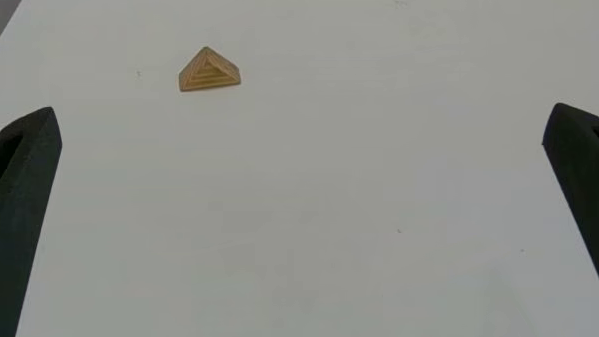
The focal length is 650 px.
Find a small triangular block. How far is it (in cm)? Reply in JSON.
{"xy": [208, 71], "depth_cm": 50.0}
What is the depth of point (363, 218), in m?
0.39
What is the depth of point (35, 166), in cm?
10.7
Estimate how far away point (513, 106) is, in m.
0.47
